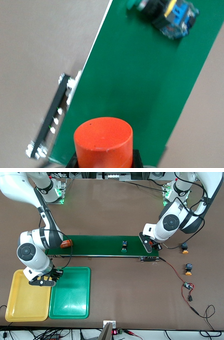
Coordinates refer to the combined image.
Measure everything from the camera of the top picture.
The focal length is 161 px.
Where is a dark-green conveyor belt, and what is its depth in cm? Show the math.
Position in the image: (145, 83)
Endpoints: (90, 53), (187, 99)
Apparent size = √((187 - 90)² + (99 - 53)²) = 107 px
Actual size ≈ 14.5 cm
Depth = focal length × actual size / apparent size = 161 × 14.5 / 107 = 21.8 cm
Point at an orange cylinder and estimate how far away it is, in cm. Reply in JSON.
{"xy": [104, 145], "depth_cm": 11.0}
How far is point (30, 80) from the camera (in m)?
0.262
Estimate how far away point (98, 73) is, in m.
0.206
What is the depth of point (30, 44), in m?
0.254
